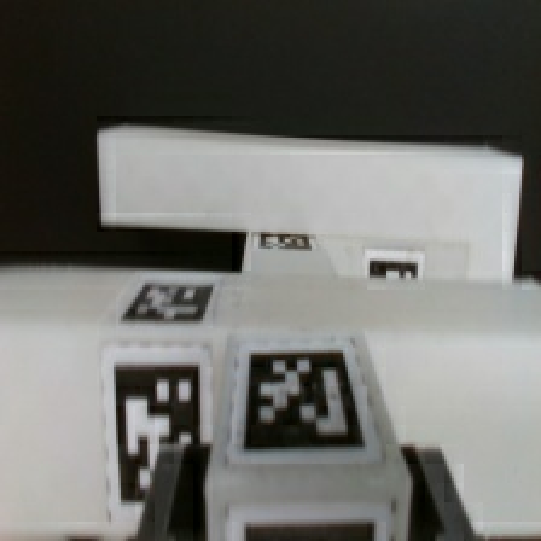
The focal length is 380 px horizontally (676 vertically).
(1) The spot at pixel 320,119 vs the spot at pixel 298,266: is the first one farther from the camera?
Solution: Yes
(2) Checking: how far is the spot at pixel 105,165 from my camera right now? Use a full sentence.
Solution: By my estimate, the spot at pixel 105,165 is 15.6 centimeters from the camera.
(3) Report the depth value at the spot at pixel 189,37. Use a full sentence.
Solution: Looking through the camera, the spot at pixel 189,37 is about 17.7 centimeters away.
